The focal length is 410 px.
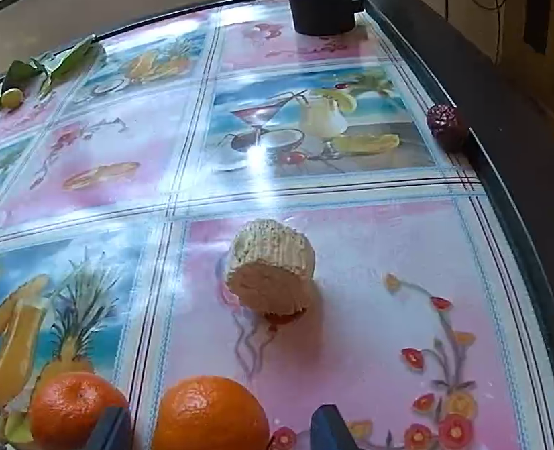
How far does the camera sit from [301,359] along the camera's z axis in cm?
13.5

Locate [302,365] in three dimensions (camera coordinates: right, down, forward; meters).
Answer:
(0.009, 0.047, 0.133)

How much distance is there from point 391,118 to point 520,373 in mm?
158

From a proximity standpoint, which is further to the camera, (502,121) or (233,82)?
(233,82)

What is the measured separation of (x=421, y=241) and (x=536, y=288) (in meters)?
0.052

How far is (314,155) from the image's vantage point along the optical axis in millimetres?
215

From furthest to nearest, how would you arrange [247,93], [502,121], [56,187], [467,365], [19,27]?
1. [19,27]
2. [247,93]
3. [56,187]
4. [502,121]
5. [467,365]

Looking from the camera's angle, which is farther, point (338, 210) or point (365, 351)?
point (338, 210)

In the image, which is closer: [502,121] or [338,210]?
[338,210]

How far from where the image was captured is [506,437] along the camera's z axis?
0.341 feet

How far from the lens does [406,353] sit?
131mm

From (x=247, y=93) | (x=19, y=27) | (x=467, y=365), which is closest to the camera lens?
(x=467, y=365)

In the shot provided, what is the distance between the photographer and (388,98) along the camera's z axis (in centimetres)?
24.9

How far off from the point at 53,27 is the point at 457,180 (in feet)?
4.155

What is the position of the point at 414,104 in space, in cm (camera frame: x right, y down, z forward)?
(8.6, -7.8, 24.1)

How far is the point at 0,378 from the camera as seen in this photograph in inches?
5.68

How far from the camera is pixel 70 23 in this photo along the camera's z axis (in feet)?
3.369

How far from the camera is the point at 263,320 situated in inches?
5.84

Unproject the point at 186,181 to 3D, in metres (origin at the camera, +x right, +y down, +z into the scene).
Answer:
(-0.047, -0.024, 0.215)

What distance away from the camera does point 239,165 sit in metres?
0.217

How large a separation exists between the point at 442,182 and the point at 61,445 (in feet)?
0.628

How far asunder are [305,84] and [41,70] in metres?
0.348

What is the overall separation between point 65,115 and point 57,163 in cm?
8.8
